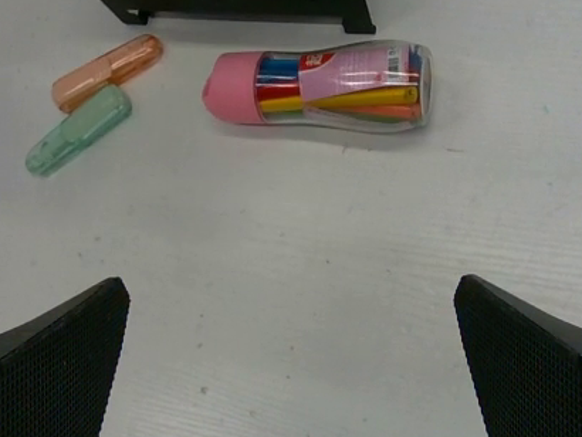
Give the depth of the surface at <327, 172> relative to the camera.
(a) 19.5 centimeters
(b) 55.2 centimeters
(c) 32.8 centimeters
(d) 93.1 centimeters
(c) 32.8 centimeters
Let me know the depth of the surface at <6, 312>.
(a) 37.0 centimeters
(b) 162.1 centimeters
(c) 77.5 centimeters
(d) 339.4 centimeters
(a) 37.0 centimeters
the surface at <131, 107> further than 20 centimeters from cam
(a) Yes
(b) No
(a) Yes
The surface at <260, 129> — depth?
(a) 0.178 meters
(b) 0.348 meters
(b) 0.348 meters
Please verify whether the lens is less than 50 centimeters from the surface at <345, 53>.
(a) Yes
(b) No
(a) Yes
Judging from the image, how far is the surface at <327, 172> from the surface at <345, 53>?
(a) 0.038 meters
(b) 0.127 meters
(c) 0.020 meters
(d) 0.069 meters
(d) 0.069 meters
